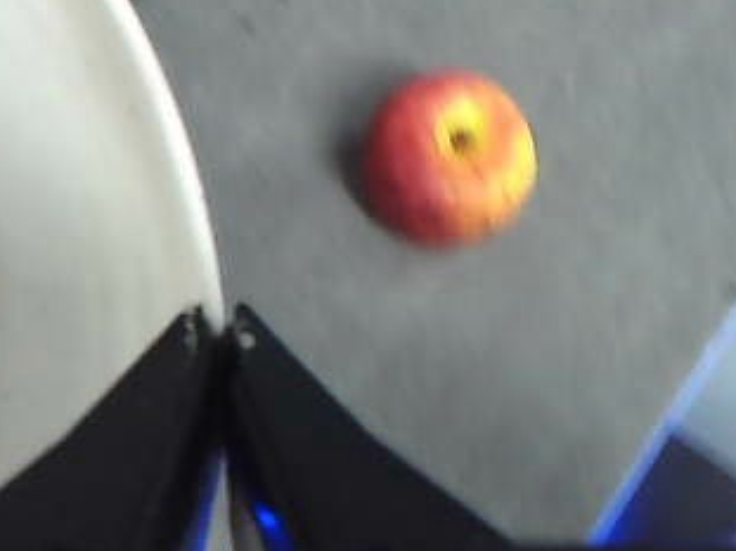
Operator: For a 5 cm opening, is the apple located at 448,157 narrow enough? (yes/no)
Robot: No
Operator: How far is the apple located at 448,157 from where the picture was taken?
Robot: 0.447 m
